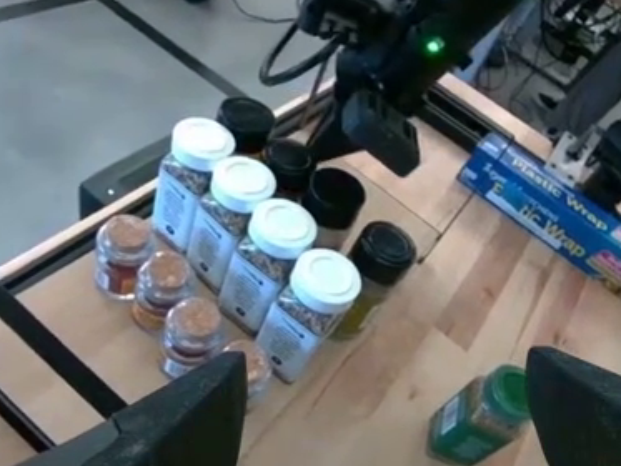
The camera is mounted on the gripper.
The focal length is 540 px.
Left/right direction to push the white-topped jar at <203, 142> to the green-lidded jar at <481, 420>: right.
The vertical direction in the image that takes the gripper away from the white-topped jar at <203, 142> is down.
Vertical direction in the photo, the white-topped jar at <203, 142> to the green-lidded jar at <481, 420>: down.
